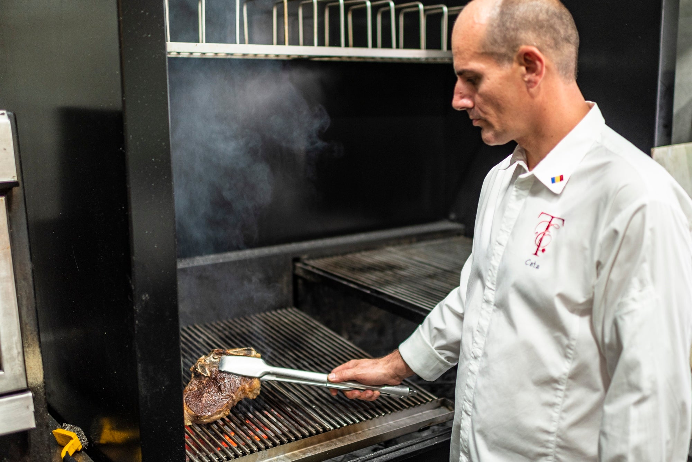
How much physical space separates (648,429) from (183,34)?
1.90 metres

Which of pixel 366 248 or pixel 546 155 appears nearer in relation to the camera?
pixel 546 155

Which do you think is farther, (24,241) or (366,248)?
(366,248)

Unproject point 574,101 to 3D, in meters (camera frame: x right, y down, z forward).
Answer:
(0.41, -0.23, 1.15)

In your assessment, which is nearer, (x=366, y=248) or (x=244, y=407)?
(x=244, y=407)

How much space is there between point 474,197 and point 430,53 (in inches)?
29.7

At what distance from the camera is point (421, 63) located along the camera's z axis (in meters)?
2.78

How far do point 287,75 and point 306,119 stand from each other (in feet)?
0.62

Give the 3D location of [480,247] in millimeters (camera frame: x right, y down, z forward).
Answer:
(285, 34, 1337)

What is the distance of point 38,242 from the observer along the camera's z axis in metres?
1.51

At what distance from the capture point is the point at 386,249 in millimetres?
2707

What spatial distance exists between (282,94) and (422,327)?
1292mm

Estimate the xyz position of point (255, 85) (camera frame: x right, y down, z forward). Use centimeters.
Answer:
(-34, -55, 239)

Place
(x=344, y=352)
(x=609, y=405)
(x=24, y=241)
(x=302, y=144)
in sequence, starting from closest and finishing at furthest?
(x=609, y=405)
(x=24, y=241)
(x=344, y=352)
(x=302, y=144)

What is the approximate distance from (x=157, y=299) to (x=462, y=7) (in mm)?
1887

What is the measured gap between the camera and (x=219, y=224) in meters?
2.39

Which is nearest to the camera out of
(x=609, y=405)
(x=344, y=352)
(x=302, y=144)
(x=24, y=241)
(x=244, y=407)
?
(x=609, y=405)

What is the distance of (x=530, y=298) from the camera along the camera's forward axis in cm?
116

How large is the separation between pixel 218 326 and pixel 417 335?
1003mm

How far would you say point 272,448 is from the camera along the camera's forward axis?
1475 mm

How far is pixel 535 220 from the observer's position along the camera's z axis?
1178 mm

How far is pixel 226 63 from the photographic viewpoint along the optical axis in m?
2.33

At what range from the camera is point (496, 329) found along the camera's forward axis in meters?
1.23
